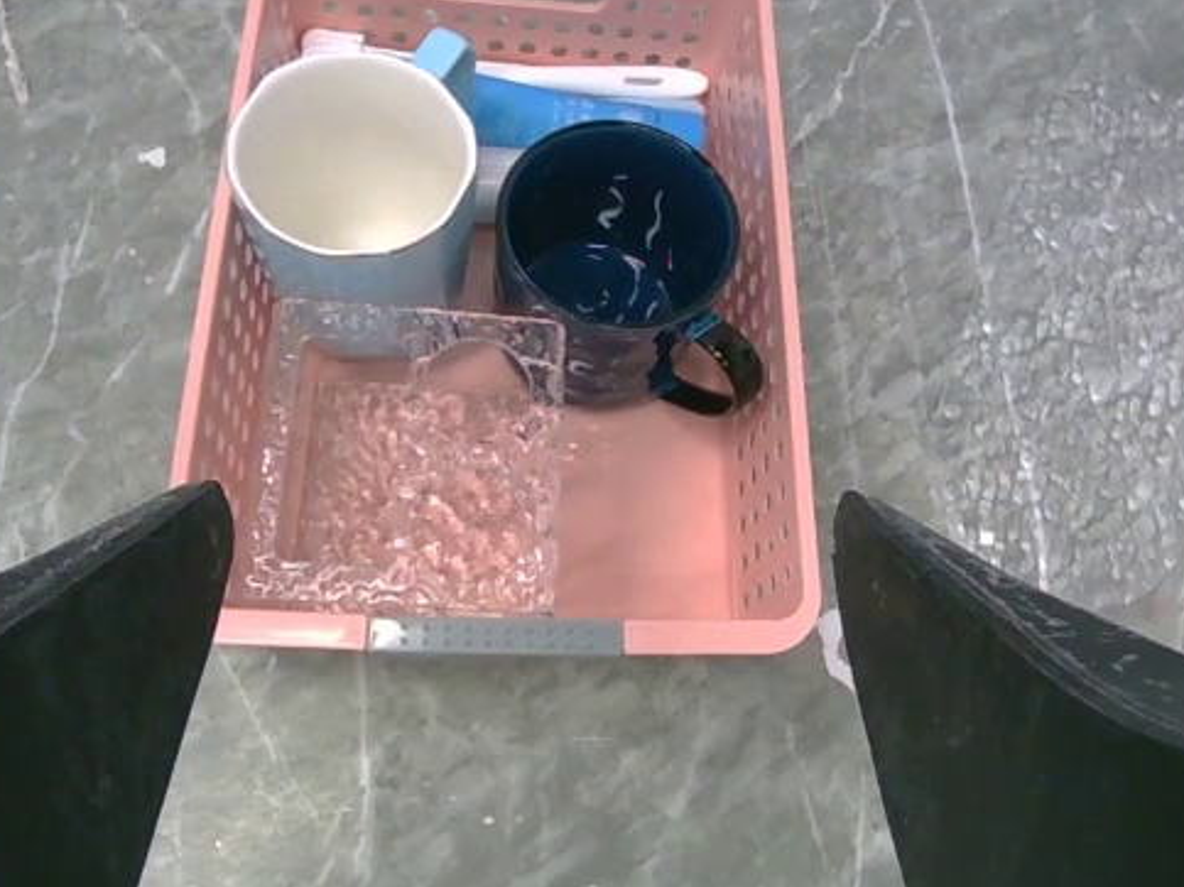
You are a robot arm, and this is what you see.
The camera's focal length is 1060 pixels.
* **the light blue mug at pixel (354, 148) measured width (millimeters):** 83
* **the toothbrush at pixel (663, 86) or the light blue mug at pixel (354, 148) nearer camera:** light blue mug
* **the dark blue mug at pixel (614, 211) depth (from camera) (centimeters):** 43.3
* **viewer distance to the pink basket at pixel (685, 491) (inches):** 17.3
